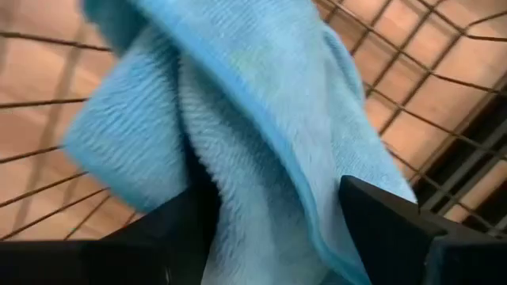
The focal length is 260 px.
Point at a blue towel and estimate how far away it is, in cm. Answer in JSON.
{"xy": [233, 76], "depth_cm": 7.6}
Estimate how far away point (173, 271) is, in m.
0.063
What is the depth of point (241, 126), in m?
0.085
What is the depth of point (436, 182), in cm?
18.9
